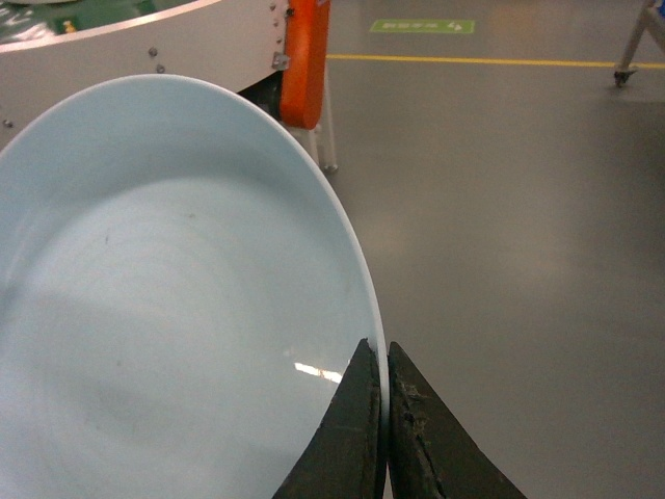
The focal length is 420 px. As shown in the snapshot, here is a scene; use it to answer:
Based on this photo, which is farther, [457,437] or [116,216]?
[116,216]

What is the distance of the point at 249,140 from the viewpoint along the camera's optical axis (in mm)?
119

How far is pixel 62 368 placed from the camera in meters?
0.142

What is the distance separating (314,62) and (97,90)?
1.279 m

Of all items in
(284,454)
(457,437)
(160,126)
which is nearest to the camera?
(457,437)

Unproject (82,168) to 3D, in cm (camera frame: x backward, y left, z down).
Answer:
(-14.6, 9.1, -3.2)

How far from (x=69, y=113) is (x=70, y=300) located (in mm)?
64

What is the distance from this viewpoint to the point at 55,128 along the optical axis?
13.8 centimetres

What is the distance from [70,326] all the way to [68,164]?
57mm

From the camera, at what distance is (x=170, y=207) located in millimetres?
139

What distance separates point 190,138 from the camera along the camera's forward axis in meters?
0.132

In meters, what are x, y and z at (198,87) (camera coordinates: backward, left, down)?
(-0.118, 0.041, -0.049)

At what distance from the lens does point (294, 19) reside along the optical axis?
3.985ft

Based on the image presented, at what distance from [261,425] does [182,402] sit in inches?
1.18

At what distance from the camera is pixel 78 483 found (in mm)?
130

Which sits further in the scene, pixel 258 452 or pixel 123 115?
pixel 123 115

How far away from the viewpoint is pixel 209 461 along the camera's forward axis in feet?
0.388
